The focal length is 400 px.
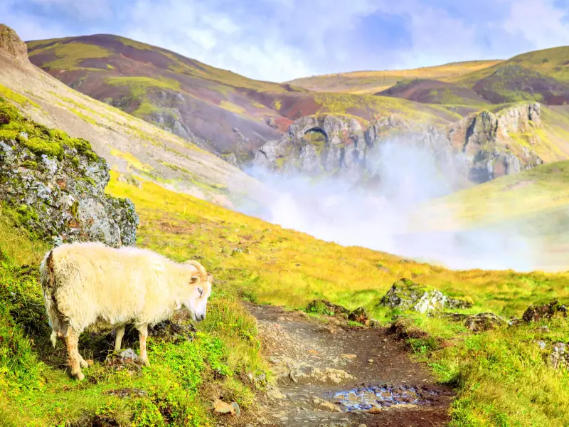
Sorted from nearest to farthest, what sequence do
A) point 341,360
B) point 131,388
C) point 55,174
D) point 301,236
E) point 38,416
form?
point 38,416 → point 131,388 → point 341,360 → point 55,174 → point 301,236

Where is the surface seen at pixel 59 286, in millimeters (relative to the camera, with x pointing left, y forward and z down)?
(4054, 7412, 1317)

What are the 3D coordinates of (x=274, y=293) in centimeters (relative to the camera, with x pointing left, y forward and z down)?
(62, 2489, 494)

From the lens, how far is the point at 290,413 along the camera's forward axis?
8.97 metres

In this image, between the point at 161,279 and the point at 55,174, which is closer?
the point at 161,279

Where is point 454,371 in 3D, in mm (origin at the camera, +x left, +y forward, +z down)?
(-4967, 11579, 4614)

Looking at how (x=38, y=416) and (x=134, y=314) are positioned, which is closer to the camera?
(x=38, y=416)

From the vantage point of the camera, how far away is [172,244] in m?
34.0

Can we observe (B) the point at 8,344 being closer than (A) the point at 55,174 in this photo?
Yes

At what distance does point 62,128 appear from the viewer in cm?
6431

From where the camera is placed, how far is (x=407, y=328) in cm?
1567

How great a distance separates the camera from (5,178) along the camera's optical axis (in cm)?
1466

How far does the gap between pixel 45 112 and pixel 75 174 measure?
56.5 meters

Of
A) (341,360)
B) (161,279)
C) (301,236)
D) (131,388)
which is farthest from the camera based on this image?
(301,236)

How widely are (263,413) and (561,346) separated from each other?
10.2 metres

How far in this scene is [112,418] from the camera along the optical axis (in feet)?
20.8

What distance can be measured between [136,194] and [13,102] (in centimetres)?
2252

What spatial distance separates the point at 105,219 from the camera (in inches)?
710

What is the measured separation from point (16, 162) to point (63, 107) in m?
68.3

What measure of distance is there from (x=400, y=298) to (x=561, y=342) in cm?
1023

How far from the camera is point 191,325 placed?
10.5m

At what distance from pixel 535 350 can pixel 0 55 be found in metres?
94.9

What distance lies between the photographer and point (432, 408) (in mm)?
9370
